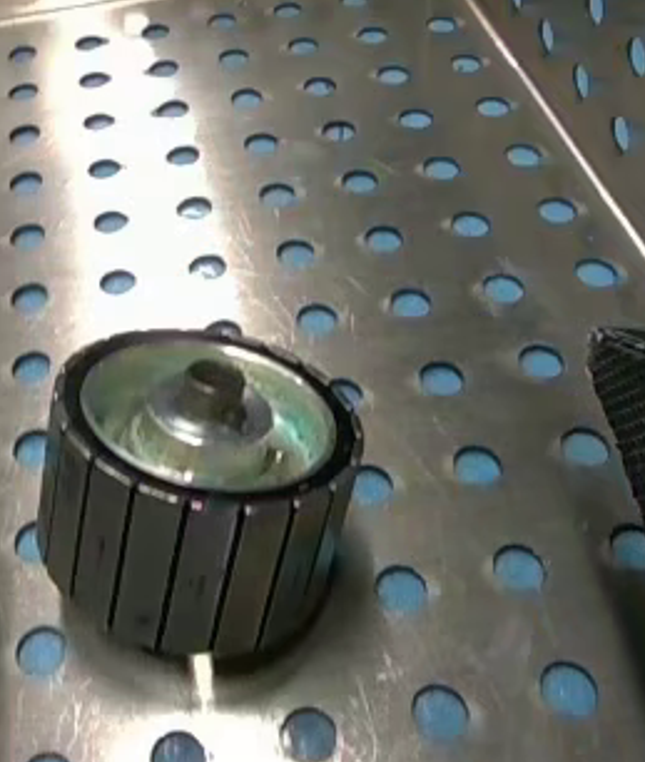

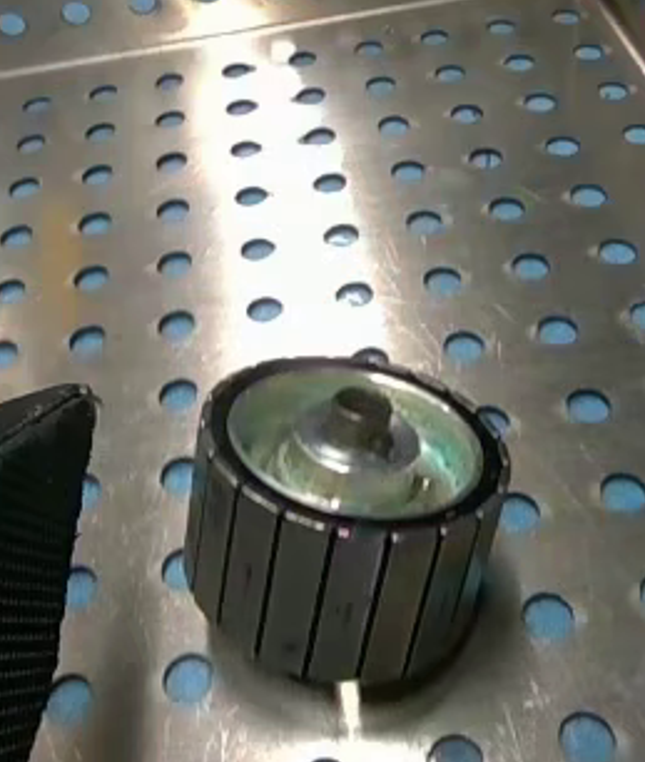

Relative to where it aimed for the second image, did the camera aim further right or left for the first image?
right
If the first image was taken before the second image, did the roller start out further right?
no
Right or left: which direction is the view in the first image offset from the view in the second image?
right
